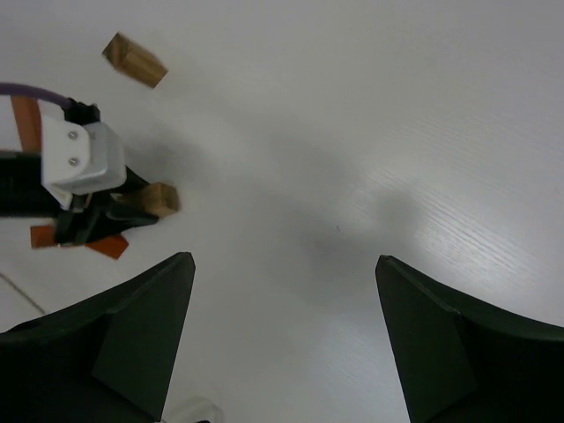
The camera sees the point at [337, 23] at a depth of 34.8cm.
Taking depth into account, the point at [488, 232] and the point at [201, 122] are 31.7cm apart.
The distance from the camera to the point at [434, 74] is 32.3cm.
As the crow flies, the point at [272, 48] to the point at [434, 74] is 16.7cm.
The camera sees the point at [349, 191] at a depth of 34.8cm.
